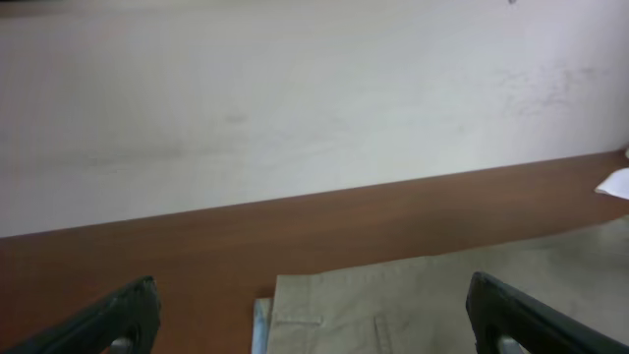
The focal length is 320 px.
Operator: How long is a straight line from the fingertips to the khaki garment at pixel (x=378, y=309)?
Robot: 29.5 cm
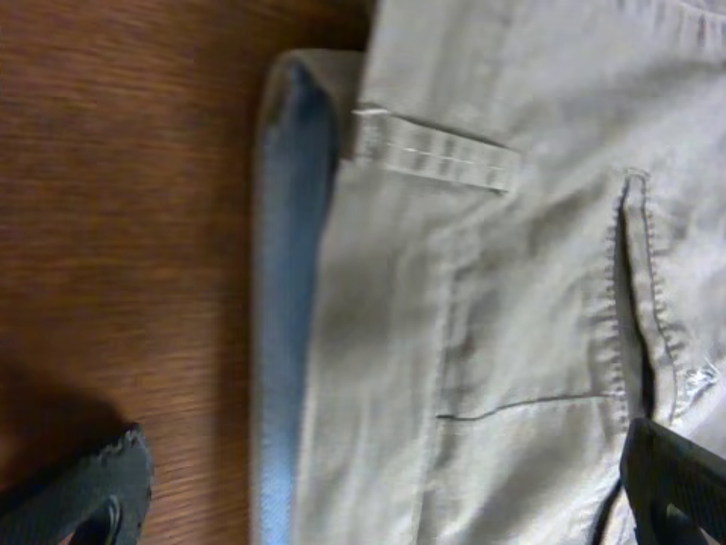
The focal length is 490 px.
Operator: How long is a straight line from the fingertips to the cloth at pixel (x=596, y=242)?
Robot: 11.4 cm
